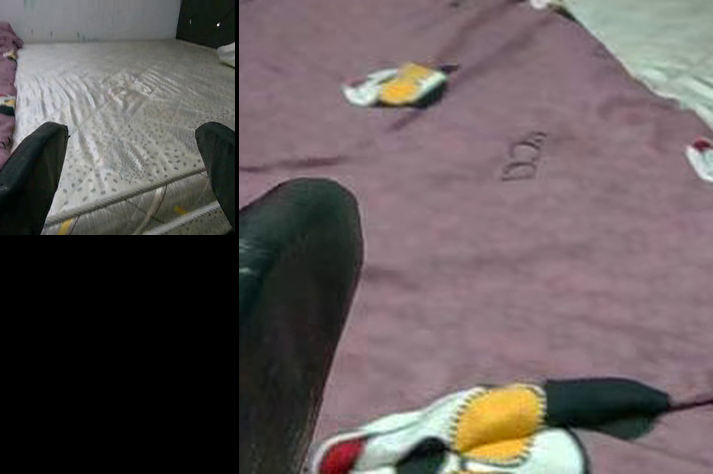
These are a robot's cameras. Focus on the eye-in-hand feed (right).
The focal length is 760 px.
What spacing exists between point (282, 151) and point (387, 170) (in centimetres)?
10.6

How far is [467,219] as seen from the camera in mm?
470

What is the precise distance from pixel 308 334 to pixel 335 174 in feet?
1.571

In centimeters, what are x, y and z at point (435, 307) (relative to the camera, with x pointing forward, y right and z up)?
(38.9, -1.9, -3.5)

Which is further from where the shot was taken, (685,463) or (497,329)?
(497,329)

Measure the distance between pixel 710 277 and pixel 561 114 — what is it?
0.271m

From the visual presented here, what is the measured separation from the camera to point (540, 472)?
0.946 feet

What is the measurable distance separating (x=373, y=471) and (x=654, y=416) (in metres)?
0.111

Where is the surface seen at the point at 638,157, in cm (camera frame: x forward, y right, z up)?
(53.3, 11.7, 5.7)

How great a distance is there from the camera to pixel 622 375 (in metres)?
0.328

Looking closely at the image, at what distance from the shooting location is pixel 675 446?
29.0 cm

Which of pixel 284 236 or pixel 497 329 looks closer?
pixel 284 236

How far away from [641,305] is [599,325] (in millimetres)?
26

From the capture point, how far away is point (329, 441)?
315mm

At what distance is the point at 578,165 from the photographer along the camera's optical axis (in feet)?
1.740

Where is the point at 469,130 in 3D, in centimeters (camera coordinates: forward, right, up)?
(60.7, -0.5, 8.6)

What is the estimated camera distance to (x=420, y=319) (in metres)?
0.380

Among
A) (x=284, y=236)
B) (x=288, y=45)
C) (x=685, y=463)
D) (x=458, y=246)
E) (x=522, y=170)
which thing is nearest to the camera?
(x=284, y=236)

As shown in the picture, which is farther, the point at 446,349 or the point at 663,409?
the point at 446,349

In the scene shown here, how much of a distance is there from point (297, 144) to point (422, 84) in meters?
0.145

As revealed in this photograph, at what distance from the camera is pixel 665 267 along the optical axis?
39.5 cm

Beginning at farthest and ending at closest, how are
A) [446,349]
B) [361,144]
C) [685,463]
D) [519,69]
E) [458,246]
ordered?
[519,69]
[361,144]
[458,246]
[446,349]
[685,463]

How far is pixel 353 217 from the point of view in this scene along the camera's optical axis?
0.105 m
